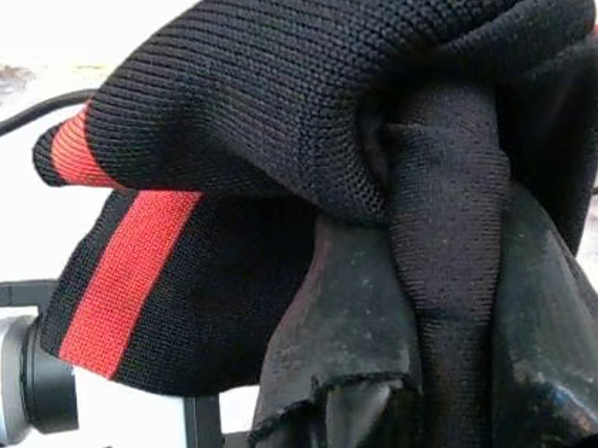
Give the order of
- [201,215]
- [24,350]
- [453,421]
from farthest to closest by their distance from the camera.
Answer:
[24,350] → [201,215] → [453,421]

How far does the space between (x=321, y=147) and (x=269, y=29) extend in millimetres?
14

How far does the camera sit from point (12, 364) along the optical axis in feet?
0.74

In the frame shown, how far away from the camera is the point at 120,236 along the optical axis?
13.6cm

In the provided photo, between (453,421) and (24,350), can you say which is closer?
(453,421)

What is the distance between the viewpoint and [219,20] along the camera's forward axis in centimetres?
6.8

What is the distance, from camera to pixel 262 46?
65 mm

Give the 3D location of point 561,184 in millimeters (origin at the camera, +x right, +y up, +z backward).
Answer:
(47, 7, -97)

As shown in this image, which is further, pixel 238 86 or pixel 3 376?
pixel 3 376

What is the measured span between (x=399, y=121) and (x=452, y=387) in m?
0.03

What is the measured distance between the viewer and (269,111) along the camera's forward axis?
65 millimetres

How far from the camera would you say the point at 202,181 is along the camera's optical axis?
0.08m

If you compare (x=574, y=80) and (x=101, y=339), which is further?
(x=101, y=339)

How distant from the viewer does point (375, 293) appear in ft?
0.20

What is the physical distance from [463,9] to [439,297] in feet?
0.10

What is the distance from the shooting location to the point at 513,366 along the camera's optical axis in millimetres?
53

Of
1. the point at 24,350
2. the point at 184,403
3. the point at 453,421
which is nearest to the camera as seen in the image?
the point at 453,421

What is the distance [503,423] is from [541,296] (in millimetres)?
14

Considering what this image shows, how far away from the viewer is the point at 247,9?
67 mm

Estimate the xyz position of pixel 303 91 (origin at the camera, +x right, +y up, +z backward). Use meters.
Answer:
(0.001, 0.015, -0.063)

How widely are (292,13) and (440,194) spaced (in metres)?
0.03

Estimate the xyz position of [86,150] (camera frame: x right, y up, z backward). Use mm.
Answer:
(-29, 10, -81)
